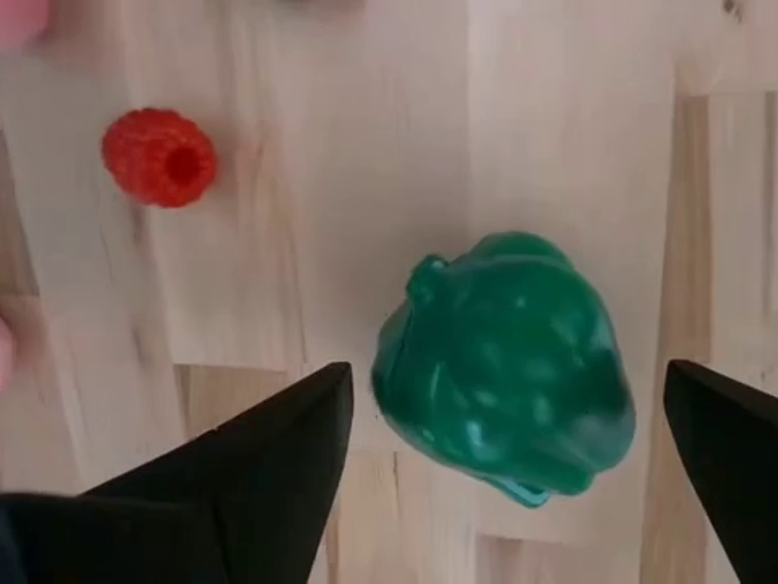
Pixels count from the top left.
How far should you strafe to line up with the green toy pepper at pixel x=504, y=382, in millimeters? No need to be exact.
Left: 4 mm.
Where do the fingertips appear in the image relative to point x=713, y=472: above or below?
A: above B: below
A
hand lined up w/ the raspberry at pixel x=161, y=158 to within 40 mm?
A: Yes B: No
B
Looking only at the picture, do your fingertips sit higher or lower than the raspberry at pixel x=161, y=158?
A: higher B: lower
B
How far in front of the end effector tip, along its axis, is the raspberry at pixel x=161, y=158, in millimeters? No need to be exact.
25 mm.
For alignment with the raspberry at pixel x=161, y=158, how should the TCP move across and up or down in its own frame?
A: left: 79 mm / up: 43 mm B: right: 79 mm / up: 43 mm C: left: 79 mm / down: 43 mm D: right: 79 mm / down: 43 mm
A
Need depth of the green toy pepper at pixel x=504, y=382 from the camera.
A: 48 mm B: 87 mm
B
